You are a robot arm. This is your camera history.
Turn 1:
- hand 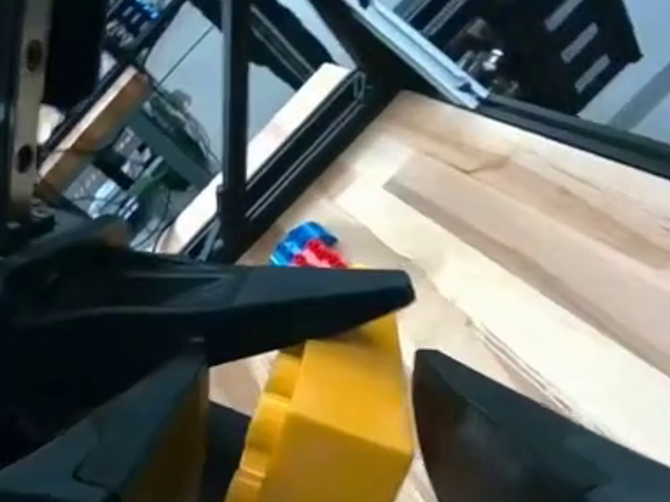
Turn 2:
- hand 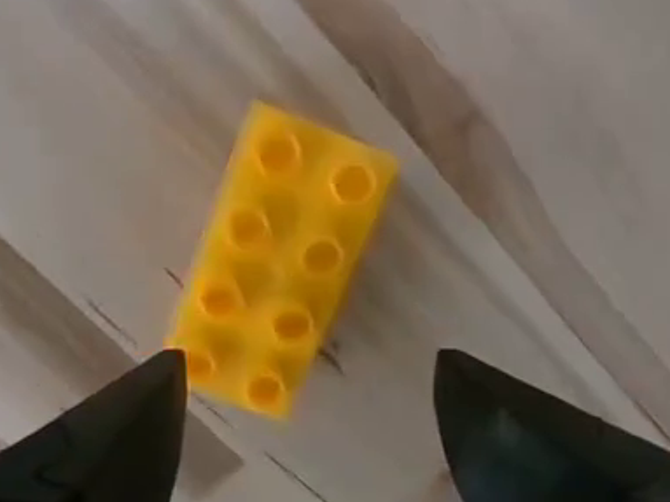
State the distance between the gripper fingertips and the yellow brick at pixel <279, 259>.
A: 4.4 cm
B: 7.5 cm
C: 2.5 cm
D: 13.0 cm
C
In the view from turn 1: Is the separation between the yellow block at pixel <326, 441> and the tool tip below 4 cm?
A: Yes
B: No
A
